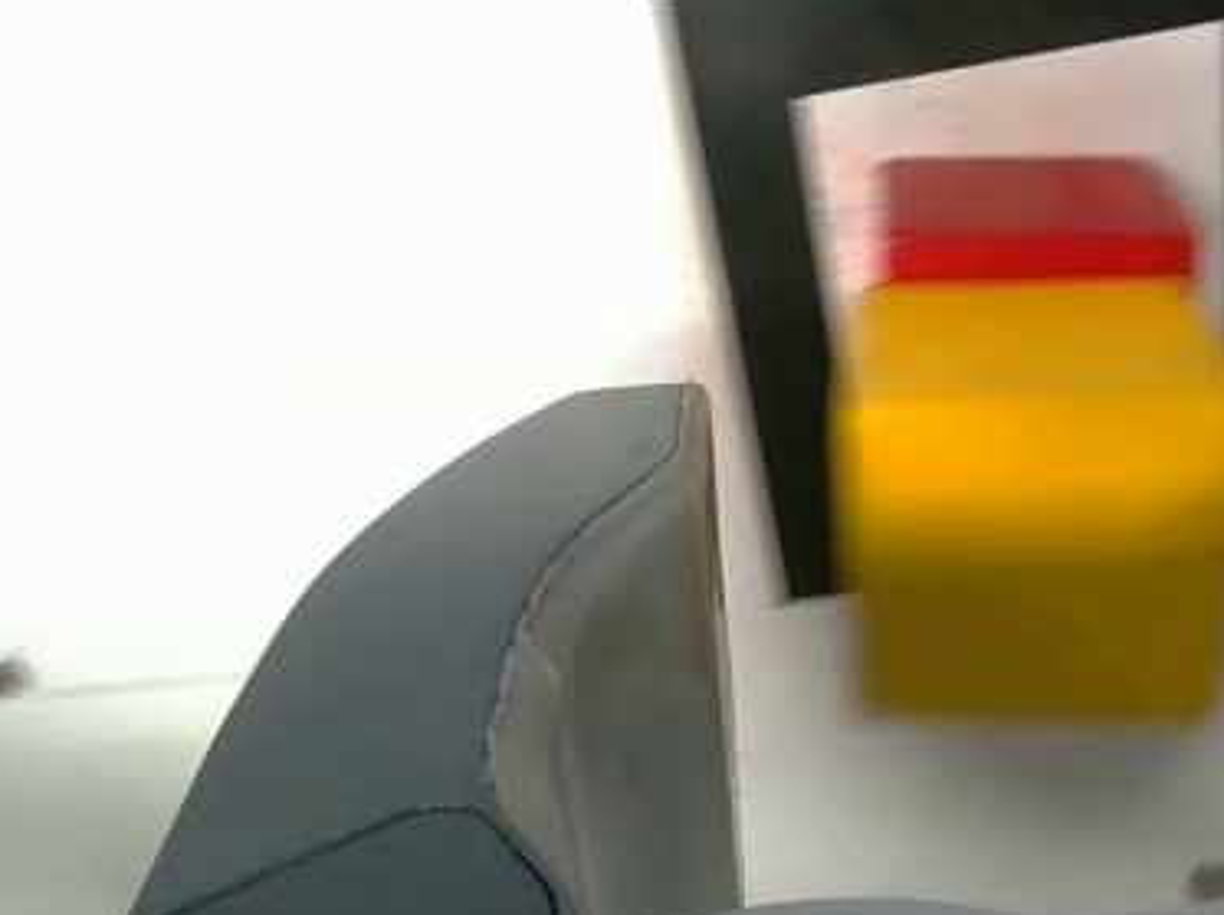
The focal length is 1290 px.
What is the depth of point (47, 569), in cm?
25.1
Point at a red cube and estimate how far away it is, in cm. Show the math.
Pixel: (1038, 221)
Endpoints: (883, 221), (1188, 216)
Span in the image = sqrt((1188 - 883)**2 + (221 - 216)**2) = 305 px
True span ~ 4.0 cm
Depth = focal length * true span / span in the image = 1290 * 4.0 / 305 = 16.9 cm
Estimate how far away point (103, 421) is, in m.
0.233
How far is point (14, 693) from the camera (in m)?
0.268
